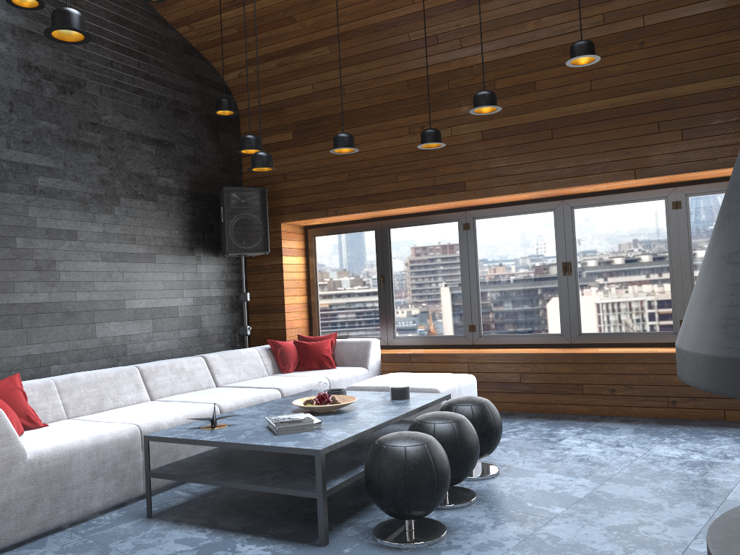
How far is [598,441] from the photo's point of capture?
4519 mm

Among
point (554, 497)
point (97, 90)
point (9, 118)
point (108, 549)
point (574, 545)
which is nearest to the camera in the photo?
point (574, 545)

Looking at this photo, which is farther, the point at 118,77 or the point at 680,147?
the point at 118,77

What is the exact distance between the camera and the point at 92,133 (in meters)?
5.52

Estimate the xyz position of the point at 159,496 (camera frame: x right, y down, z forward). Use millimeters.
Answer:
(-1236, 1291, 3761)

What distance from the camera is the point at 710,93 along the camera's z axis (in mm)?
5024

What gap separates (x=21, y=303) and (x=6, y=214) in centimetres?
67

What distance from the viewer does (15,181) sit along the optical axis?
488cm

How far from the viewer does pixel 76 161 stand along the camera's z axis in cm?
536

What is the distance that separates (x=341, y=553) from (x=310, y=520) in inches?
18.6

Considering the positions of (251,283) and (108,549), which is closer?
(108,549)

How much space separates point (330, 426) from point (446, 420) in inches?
24.0

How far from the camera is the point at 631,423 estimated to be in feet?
16.6

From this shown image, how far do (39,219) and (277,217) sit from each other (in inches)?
100

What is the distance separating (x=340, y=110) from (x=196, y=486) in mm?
4128

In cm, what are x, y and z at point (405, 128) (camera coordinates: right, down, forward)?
(35, -145, 629)

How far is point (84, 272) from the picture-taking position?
537 cm

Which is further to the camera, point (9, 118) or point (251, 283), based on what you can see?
point (251, 283)

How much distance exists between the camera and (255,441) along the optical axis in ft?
10.2

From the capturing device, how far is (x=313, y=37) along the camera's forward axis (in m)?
6.32

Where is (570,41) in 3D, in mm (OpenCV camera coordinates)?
(1731, -2026, 5533)

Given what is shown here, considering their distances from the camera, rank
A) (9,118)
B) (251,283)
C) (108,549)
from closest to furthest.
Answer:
(108,549) → (9,118) → (251,283)

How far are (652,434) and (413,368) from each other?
228cm
